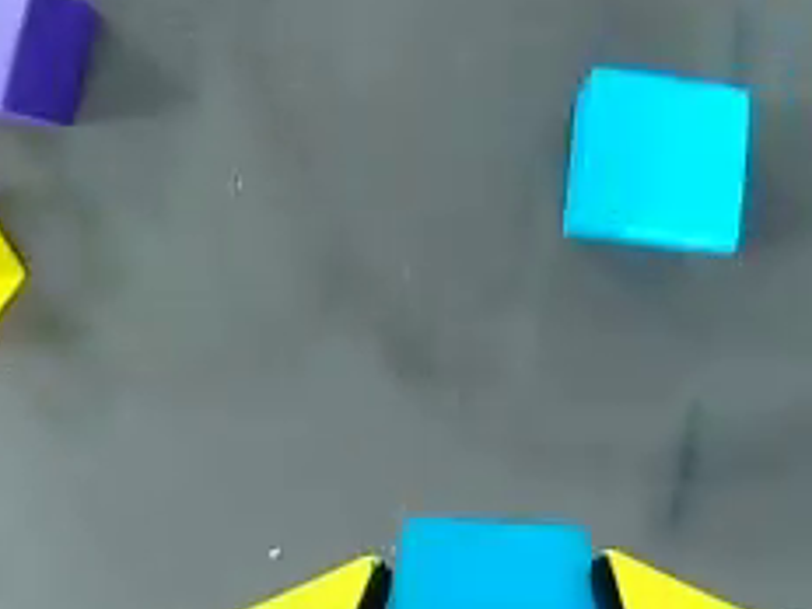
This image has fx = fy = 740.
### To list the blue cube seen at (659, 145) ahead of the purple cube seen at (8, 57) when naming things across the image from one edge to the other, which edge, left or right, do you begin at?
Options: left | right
right

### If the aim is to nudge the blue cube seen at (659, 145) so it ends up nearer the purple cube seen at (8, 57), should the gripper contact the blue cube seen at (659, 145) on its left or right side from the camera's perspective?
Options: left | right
right

